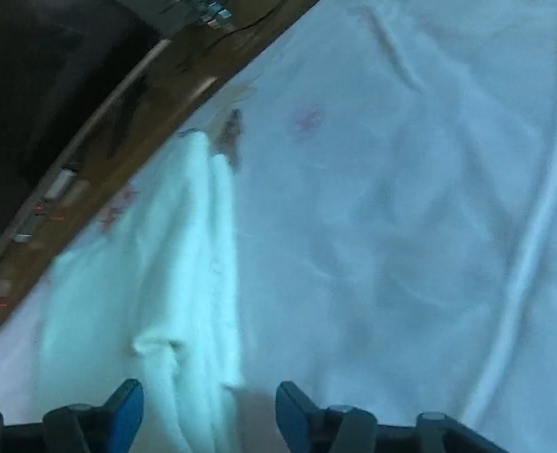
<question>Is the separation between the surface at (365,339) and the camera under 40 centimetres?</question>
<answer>yes</answer>
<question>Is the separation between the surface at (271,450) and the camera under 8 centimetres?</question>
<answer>no</answer>
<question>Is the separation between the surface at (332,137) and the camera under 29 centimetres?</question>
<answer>yes</answer>
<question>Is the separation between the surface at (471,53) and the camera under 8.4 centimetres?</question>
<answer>no</answer>
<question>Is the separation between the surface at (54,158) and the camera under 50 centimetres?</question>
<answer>no</answer>
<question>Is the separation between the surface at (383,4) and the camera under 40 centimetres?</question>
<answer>yes</answer>
